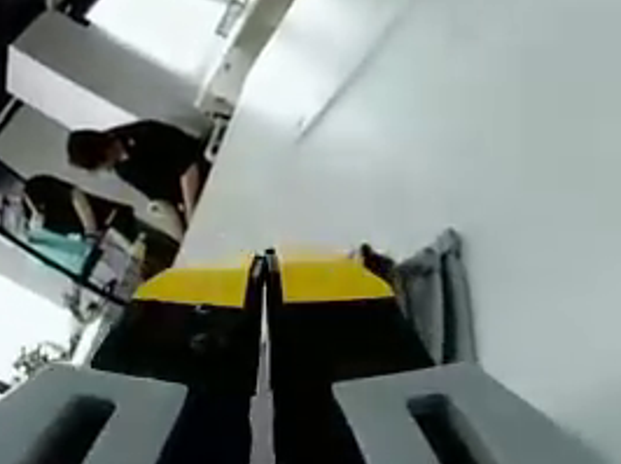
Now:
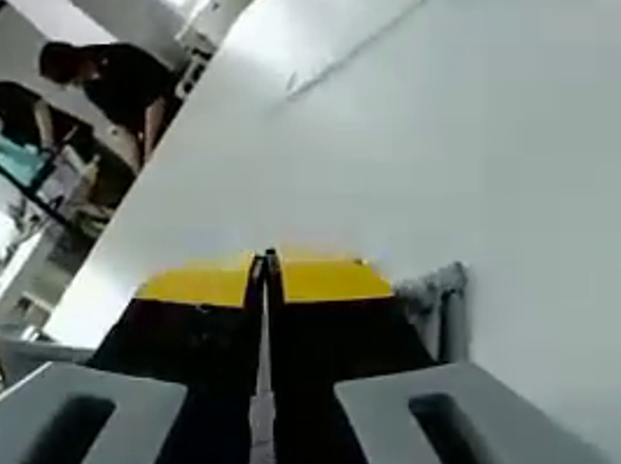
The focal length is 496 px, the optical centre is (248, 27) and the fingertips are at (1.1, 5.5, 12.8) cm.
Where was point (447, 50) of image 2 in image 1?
[431, 60]
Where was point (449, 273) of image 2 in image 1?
[443, 240]
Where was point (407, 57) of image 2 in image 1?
[399, 74]
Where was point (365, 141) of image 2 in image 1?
[376, 159]
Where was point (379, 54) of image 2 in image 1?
[374, 77]
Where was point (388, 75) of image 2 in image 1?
[386, 95]
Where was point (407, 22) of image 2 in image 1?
[392, 41]
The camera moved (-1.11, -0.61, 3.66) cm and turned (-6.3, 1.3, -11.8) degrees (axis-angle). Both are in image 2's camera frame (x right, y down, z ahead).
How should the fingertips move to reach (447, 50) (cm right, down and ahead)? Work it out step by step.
Match in image 1: (431, 60)
Lens distortion: too large to triangulate
Depth ≈ 26.9 cm
Right of the camera ≈ 11.4 cm
Down from the camera ≈ 1.3 cm
From the fingertips = (right, down, depth) − fingertips = (11.4, 1.3, 26.9) − (1.1, 5.5, 12.8) = (10.3, -4.2, 14.1) cm
If I closed now, would that point be between the fingertips? no
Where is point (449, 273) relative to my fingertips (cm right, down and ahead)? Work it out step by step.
Match in image 1: (443, 240)
Lens distortion: large, but it mostly cancels out here
Corrected for the turn = (443, 240) rotated by (6.3, -1.3, 11.8) degrees = (382, 209)
Shift in x = 382 − 449 = -67 px
Pixels from centre = 382 − 248 = 134 px
Depth = (focal length × move right − pixels from centre × move ahead) / shift = (496 × (-1.11) − 134 × 3.66) / (-67) = (-550.56 − 490.44) / (-67) = -1041 / (-67) = 15.5 cm
Right of the camera ≈ 7.4 cm
Down from the camera ≈ 9.1 cm
From the fingertips = (right, down, depth) − fingertips = (7.4, 9.1, 15.5) − (1.1, 5.5, 12.8) = (6.3, 3.6, 2.7) cm
If I closed now, would that point be between the fingertips? no
